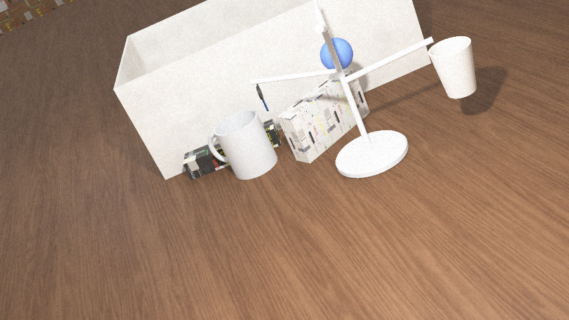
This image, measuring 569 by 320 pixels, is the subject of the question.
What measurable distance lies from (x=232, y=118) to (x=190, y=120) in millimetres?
111

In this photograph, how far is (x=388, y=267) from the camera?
843 mm

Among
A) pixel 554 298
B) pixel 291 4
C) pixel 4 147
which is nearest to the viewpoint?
pixel 554 298

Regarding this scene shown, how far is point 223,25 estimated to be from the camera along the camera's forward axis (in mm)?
1614

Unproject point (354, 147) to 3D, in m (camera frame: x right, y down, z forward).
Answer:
(0.122, -0.022, 1.116)

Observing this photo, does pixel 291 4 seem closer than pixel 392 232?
No

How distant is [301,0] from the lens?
1.618 metres

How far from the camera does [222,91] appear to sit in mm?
1274

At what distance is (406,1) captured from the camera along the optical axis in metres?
1.252

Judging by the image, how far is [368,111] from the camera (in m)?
1.231

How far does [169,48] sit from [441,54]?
2.681 ft

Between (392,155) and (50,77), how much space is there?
191.3 cm

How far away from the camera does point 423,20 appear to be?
153.2cm

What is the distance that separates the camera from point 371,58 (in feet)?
4.238

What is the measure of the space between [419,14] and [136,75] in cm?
69.7

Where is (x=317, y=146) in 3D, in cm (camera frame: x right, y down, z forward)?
(6.0, -2.4, 116.3)

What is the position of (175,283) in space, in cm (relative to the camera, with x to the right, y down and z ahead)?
(-17.0, 19.3, 100.4)

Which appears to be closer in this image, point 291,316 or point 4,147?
point 291,316

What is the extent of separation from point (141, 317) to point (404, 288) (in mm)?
407

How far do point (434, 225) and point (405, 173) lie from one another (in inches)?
5.98

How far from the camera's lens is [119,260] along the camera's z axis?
1132 millimetres

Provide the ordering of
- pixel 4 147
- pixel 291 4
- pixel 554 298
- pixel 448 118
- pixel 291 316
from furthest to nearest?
pixel 4 147 > pixel 291 4 > pixel 448 118 > pixel 291 316 > pixel 554 298

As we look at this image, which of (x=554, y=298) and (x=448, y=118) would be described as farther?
(x=448, y=118)
